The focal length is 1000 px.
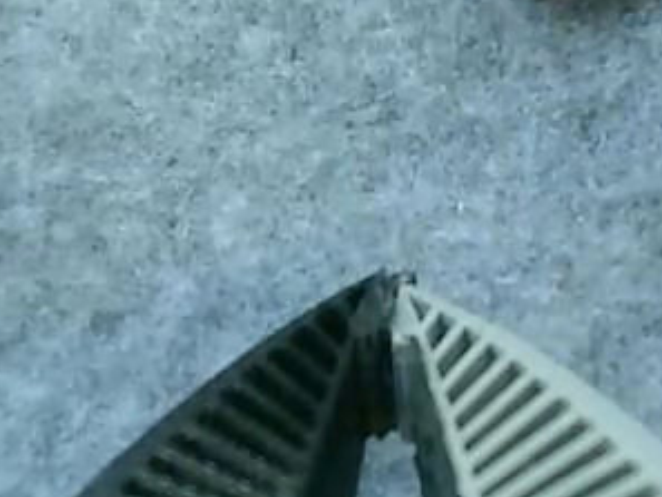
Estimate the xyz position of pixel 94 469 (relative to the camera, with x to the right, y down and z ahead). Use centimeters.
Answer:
(-3.2, 3.0, 14.9)

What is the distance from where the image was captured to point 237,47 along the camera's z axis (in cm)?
14.1

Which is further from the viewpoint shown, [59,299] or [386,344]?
[59,299]

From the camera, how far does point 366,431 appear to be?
0.121 m

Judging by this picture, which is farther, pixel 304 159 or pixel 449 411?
pixel 304 159

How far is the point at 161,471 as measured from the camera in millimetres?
99

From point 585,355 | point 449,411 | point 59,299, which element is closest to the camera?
point 449,411

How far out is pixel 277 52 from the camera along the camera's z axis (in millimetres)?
140

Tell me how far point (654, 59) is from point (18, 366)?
9.8 centimetres

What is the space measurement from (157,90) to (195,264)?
2.5 cm

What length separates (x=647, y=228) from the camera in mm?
126

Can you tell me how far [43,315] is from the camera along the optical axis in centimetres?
15.0

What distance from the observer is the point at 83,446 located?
0.489ft

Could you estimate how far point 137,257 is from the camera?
146mm

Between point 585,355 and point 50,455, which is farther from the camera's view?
point 50,455

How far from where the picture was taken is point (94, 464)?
149 mm

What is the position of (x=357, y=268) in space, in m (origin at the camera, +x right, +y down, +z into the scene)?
(0.004, 0.003, 0.137)

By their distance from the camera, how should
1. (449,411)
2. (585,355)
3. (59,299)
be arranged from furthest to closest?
(59,299) → (585,355) → (449,411)

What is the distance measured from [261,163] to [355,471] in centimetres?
4.5

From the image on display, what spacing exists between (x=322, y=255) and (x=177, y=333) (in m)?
0.023

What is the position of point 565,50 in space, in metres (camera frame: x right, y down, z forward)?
(0.031, -0.026, 0.128)

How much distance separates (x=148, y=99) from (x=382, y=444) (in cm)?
5.8
